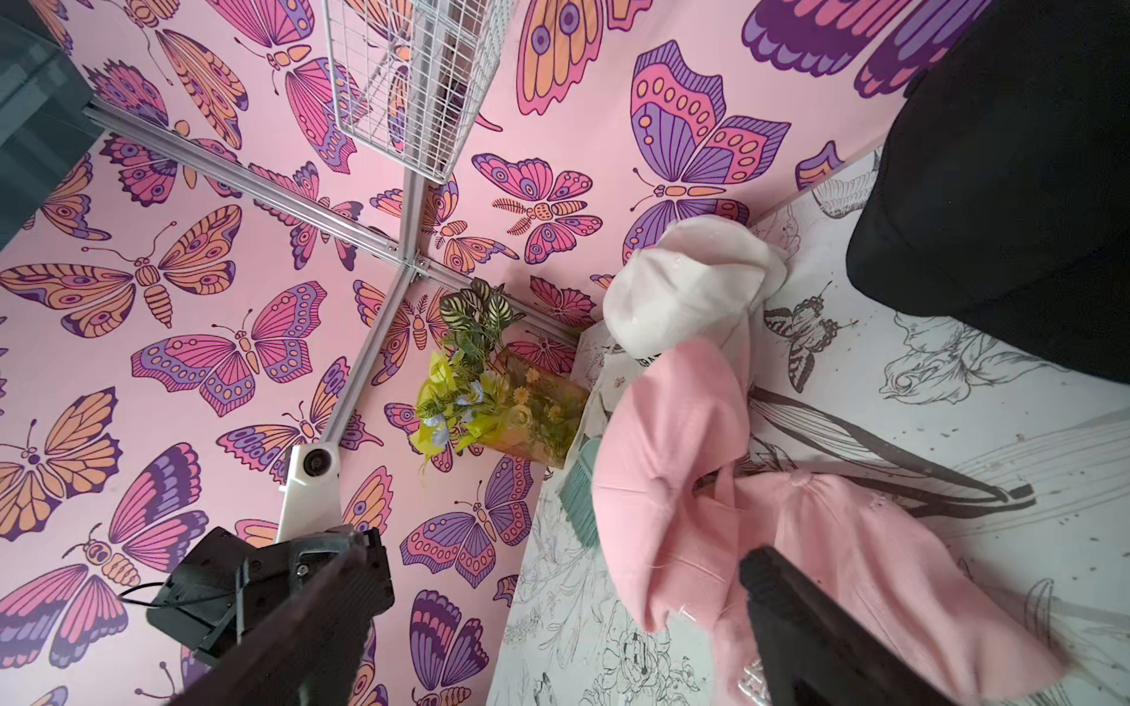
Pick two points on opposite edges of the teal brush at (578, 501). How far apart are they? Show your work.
True span: about 12.1 cm
Endpoints: (578, 538), (579, 450)
Span in the image = sqrt((579 - 578)^2 + (538 - 450)^2) = 88 px
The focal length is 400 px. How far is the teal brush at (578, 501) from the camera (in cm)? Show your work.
Distance = focal length * true span / span in the image = 400 * 12.1 / 88 = 55.0 cm
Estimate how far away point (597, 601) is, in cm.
47.9
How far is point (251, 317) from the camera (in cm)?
72.0
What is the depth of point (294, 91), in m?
0.546
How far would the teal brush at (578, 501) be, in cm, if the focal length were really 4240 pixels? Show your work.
Distance = focal length * true span / span in the image = 4240 * 12.1 / 88 = 583.0 cm
